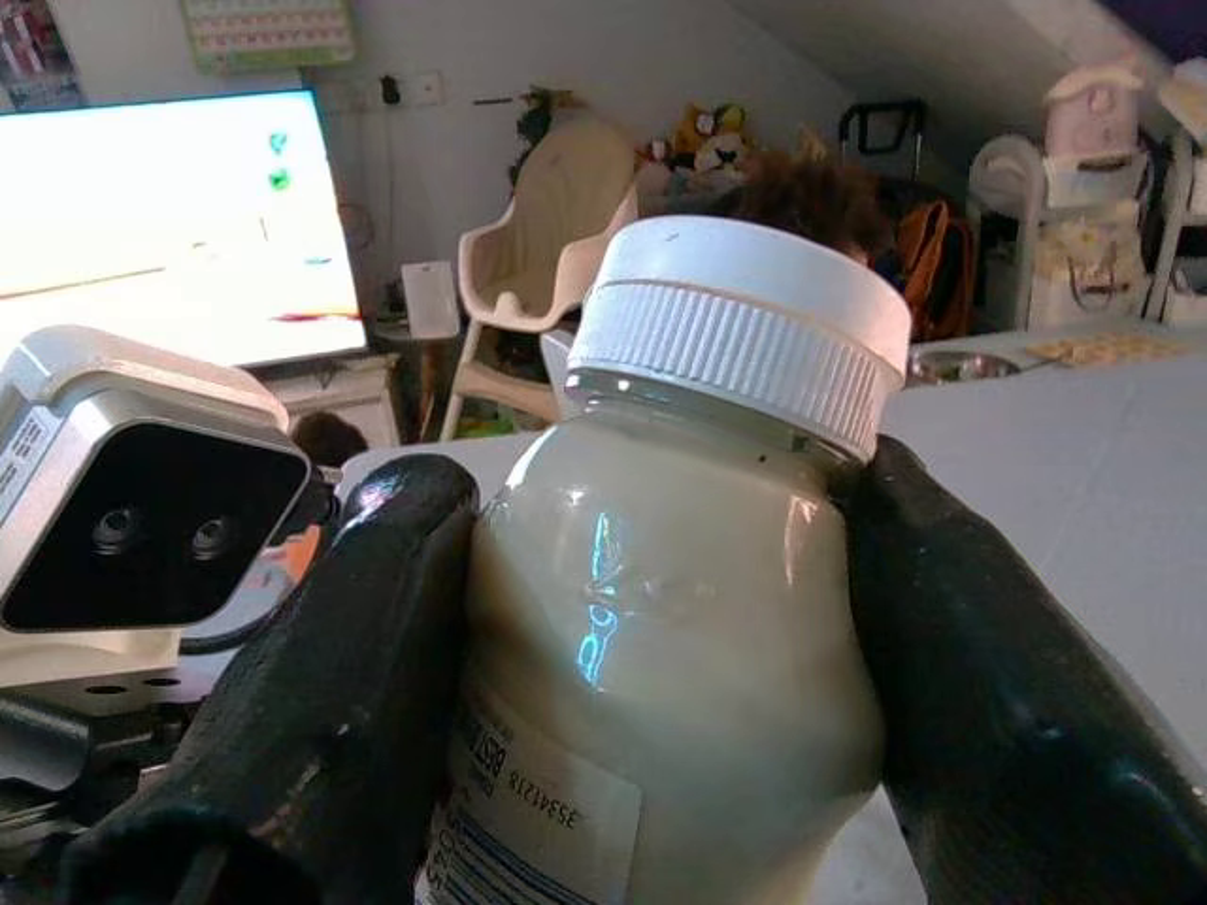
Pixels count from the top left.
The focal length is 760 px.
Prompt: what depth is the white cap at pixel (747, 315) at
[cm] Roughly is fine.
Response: 7 cm from the camera.

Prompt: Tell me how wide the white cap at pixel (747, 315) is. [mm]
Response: Somewhere near 18 mm.

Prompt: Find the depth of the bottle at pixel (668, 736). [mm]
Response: Estimated at 66 mm.

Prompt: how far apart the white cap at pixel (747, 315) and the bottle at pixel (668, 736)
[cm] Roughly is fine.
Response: It's about 4 cm.

